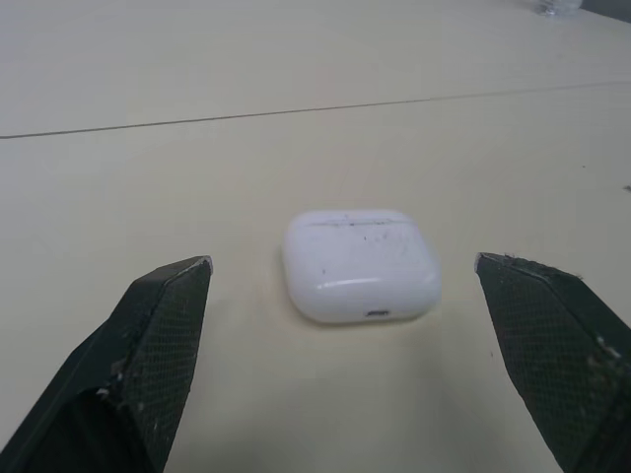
i need the depth for the spot at (x=558, y=442)
I need it in mm. No need to be exact. Don't use digits.
Answer: sixty-eight millimetres
For this image, determine the depth of the spot at (x=504, y=278). I need it in mm. No need to be exact. Don't use digits.
Answer: eighty-eight millimetres
the depth at the case @ (x=361, y=263)? I need it in mm. No need to be exact. Don't use digits.
Answer: one hundred thirty-one millimetres
Estimate depth: the spot at (x=305, y=277). I need it in mm. No need to be exact. Don't use digits.
Answer: one hundred twenty-five millimetres
How far off is the spot at (x=539, y=398) from whoever took this picture? I need it in mm. No need to be exact. Don't use digits.
Answer: seventy-three millimetres
Depth-wise, which is further back, the spot at (x=426, y=344) or the spot at (x=552, y=363)?
Answer: the spot at (x=426, y=344)
How distant is the case @ (x=361, y=263) from the spot at (x=504, y=278)? I need it in mm. No need to be exact. Don't use digits.
Answer: fifty-one millimetres
Compute the depth of the spot at (x=568, y=373) in camera coordinates. I need it in mm. No need to be exact. Don't use digits.
Answer: sixty-six millimetres
